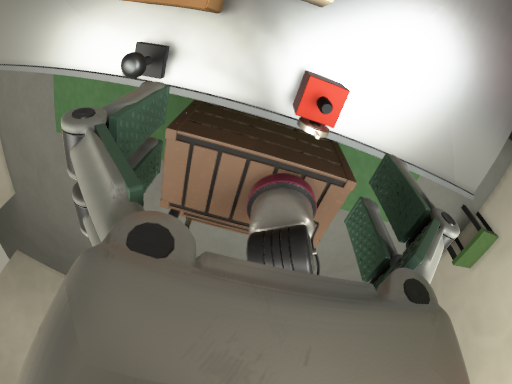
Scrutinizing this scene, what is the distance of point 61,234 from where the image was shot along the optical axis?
2.232 m

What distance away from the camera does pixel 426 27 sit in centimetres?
41.3

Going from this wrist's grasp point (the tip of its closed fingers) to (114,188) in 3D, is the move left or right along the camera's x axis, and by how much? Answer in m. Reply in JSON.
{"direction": "left", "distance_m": 0.037}

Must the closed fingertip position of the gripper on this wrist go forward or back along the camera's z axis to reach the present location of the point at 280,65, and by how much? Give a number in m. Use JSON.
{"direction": "forward", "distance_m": 0.387}

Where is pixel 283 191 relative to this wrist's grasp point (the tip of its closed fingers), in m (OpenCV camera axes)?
(0.056, 0.015, 0.451)

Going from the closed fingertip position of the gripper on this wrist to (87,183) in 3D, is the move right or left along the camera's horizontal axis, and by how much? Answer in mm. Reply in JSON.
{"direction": "left", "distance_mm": 48}

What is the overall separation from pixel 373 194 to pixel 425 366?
182.3cm

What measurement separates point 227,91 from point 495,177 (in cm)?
232.9

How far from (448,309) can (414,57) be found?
2.375 metres

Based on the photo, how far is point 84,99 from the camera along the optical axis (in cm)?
135.6

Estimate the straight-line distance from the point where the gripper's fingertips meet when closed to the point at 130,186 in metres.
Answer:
0.087

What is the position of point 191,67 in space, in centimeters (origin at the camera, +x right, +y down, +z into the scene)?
(-15.0, -28.9, 52.6)

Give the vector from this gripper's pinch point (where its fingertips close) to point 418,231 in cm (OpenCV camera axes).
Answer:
(6.0, 3.3, -3.9)

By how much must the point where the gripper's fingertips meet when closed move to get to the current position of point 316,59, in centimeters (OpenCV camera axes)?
(12.8, -27.9, 37.2)

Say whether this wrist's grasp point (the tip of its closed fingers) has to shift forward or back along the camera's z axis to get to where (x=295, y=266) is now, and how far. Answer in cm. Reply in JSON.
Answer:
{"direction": "forward", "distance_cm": 32.4}

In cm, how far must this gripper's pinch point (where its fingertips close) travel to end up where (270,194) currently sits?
45.5

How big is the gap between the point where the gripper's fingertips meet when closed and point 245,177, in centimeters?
51.1

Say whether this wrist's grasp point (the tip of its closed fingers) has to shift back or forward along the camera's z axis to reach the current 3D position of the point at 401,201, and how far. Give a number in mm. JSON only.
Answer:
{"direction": "back", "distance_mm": 28}

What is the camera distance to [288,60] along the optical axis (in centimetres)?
50.7

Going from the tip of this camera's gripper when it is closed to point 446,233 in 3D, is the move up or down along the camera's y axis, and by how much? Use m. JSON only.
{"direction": "down", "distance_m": 0.032}
